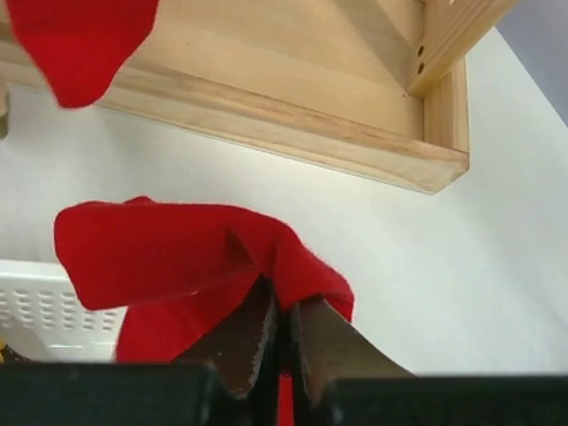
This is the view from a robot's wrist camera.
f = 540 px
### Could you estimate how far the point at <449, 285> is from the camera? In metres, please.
around 0.449 m

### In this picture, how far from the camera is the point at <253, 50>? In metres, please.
around 0.466 m

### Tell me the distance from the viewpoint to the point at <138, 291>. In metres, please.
around 0.159 m

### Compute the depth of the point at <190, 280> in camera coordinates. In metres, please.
around 0.151 m

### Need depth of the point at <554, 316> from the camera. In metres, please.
around 0.472 m

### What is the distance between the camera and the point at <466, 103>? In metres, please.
around 0.457 m

